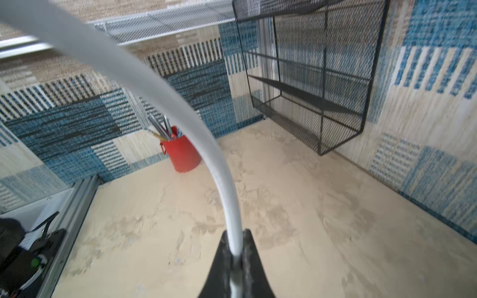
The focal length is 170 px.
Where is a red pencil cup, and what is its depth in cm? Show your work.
Pixel: (184, 156)
Endpoints: (171, 140), (192, 169)
Span in the image = √((192 - 171)² + (169 - 140)²) = 36 px
Actual span ≈ 11.1 cm
Depth = focal length × actual span / span in the image = 170 × 11.1 / 36 = 52.4 cm
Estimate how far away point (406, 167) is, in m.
0.34
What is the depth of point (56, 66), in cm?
46.6
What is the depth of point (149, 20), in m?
0.47
